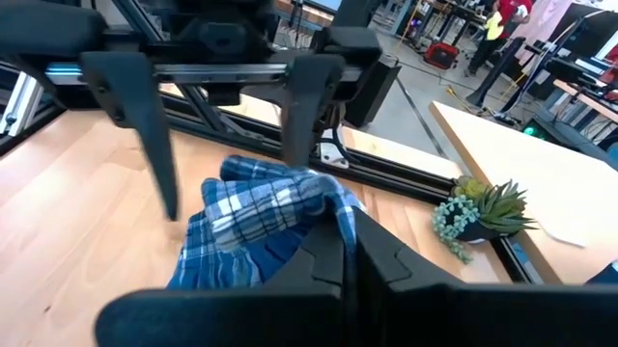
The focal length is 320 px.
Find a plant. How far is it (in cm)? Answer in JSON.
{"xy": [500, 203], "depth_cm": 46.4}
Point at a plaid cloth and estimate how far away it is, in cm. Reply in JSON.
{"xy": [268, 199], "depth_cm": 11.0}
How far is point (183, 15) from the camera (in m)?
0.16
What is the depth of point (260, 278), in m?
0.12
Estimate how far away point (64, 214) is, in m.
0.33
